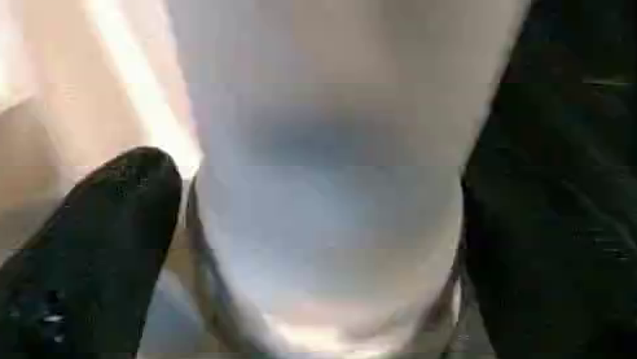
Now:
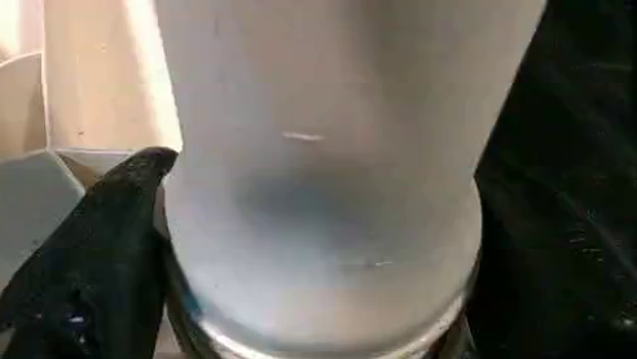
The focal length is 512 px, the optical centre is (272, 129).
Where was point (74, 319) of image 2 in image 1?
on the gripper
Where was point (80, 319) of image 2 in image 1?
on the gripper
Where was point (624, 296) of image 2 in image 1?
on the gripper
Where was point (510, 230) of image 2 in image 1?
on the gripper
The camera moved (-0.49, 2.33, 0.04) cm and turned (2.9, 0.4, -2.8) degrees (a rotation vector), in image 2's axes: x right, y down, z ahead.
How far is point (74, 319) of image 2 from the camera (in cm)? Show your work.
Same point in image 1: it moves with the camera, so can't triangulate
Estimated depth ~ 6.0 cm
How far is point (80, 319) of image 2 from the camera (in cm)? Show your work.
Same point in image 1: it moves with the camera, so can't triangulate
Estimated depth ~ 6.1 cm
